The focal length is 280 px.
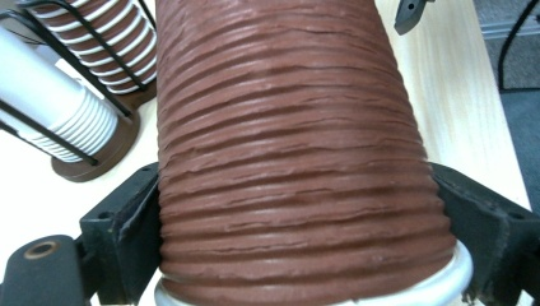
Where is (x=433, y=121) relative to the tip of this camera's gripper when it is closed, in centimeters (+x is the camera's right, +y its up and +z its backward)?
(11.8, 3.2, -10.1)

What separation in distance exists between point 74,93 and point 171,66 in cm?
25.1

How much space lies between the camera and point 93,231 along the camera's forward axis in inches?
2.37

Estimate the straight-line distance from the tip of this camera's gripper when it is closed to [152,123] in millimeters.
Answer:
243

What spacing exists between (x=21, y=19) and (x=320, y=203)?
292 millimetres

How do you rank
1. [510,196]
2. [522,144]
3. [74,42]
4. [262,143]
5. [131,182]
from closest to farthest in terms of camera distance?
1. [262,143]
2. [131,182]
3. [510,196]
4. [522,144]
5. [74,42]

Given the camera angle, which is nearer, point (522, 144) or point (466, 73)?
point (466, 73)

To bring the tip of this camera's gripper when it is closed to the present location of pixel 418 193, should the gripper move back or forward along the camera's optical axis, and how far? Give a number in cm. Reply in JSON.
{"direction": "back", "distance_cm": 5.3}

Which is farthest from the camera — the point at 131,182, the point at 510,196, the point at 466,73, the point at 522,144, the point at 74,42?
the point at 74,42

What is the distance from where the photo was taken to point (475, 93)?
0.713 ft

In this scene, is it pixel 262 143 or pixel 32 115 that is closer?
pixel 262 143

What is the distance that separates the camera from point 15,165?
0.34 meters

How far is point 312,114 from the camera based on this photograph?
0.06 metres

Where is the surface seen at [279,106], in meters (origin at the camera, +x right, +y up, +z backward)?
(0.002, 0.009, -0.055)

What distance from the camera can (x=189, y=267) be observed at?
57 millimetres

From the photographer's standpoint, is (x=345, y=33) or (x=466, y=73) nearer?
(x=345, y=33)

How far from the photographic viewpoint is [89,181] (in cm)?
28.5

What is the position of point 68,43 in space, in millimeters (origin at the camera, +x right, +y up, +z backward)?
(-205, 111, -279)

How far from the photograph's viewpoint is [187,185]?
6.1cm

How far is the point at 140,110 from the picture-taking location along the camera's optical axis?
1.067 feet

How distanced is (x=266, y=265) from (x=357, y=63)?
47 millimetres

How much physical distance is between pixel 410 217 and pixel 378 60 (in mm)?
37

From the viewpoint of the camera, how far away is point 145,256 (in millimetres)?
70

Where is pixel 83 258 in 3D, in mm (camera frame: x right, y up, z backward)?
(-41, -23, -60)

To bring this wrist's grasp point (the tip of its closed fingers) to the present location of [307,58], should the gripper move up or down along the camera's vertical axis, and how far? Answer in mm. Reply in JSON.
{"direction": "up", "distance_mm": 27}

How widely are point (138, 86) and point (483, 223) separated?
1.110ft

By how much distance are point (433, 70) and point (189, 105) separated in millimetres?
247
